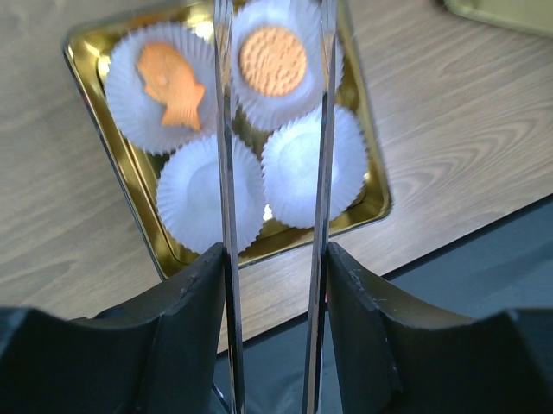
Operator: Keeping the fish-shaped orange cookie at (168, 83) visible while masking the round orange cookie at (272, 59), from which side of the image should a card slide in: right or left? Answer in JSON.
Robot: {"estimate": "right"}
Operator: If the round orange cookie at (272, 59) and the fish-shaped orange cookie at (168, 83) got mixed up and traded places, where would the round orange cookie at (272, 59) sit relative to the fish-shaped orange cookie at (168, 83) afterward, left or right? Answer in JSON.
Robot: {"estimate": "left"}
